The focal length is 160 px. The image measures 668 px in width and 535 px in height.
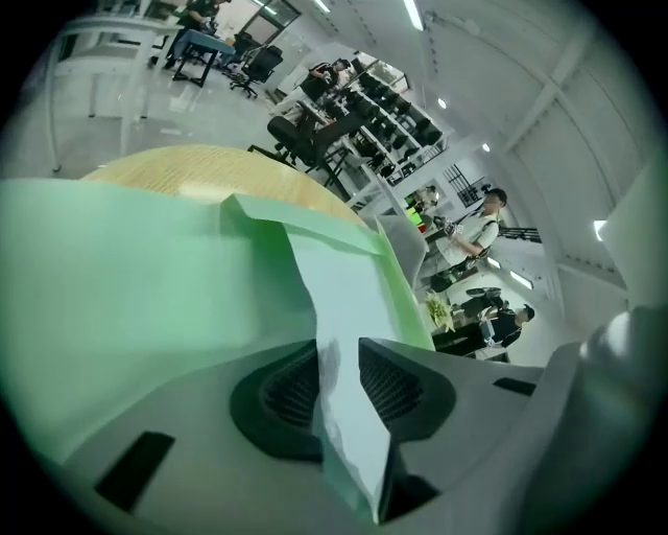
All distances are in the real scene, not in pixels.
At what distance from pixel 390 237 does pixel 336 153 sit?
1.628 meters

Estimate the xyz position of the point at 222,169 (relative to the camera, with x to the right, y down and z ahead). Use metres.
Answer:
(-0.120, -0.103, 0.131)

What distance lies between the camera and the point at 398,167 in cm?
201.7

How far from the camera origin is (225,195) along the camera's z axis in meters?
0.127

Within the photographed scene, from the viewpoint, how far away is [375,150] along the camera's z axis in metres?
2.148

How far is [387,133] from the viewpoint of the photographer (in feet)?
6.397

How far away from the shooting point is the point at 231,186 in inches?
5.31

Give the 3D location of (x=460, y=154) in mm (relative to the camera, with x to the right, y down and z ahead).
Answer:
(2074, -1875, 1878)

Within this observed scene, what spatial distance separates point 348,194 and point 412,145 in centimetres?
133.8

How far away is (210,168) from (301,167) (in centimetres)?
227.2

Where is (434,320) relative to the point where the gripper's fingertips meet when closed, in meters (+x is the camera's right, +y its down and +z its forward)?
(0.185, 0.051, 0.161)

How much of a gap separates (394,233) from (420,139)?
2.138 m

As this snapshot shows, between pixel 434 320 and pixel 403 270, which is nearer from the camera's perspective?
pixel 434 320

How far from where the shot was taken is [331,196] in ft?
0.992

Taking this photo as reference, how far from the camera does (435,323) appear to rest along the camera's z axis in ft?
0.887

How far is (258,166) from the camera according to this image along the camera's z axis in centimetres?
17.5

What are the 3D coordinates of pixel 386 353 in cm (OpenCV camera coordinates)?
(2.8, 4.8, 7.9)

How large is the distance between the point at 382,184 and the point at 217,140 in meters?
1.637

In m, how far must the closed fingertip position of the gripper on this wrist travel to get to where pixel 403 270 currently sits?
0.764

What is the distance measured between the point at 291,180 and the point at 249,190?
0.288 ft

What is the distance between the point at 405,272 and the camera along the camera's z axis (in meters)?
0.781
